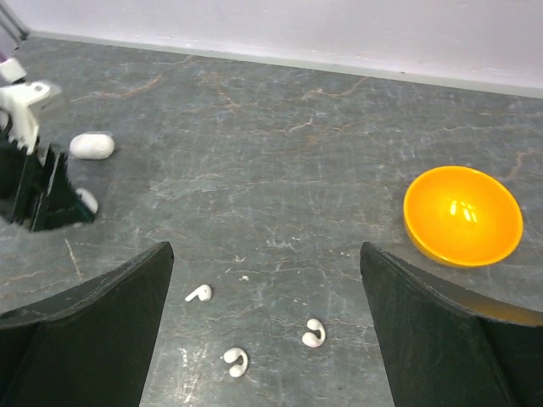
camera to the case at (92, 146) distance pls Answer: Roughly 48.5 cm.
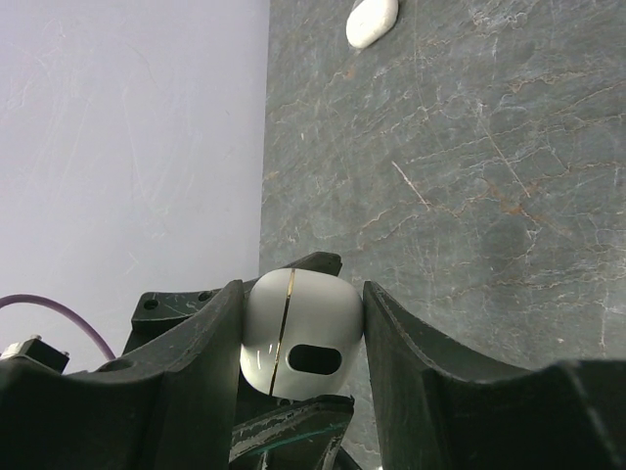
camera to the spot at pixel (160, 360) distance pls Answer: Roughly 7.6 cm.
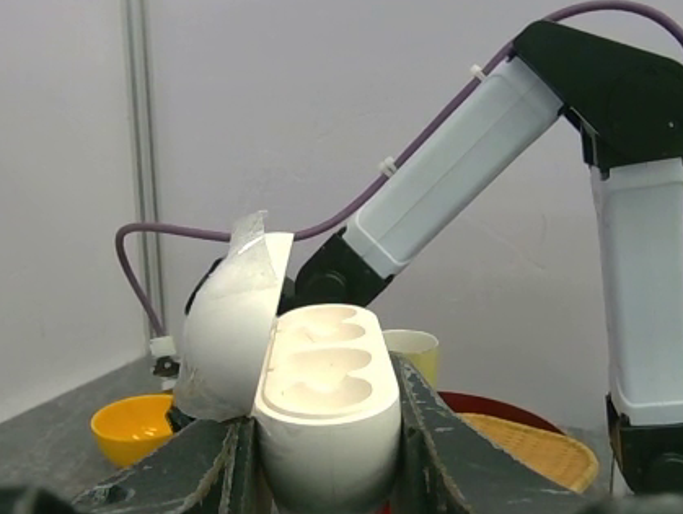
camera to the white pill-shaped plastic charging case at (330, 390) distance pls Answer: Roughly 10.6 cm.
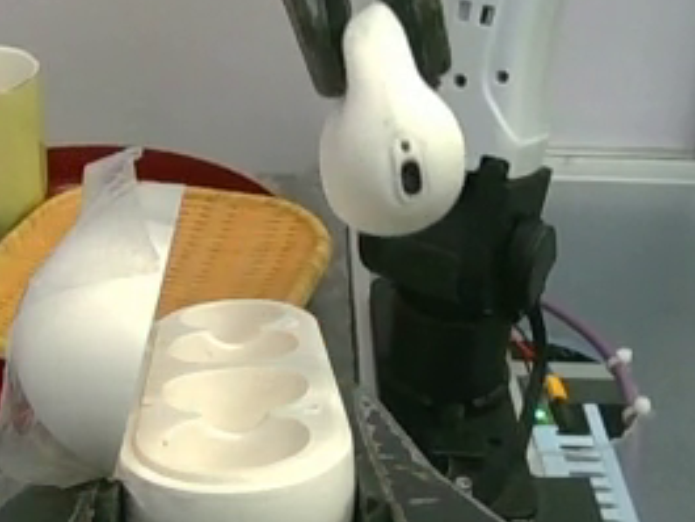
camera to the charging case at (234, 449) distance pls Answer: Roughly 10.3 cm.
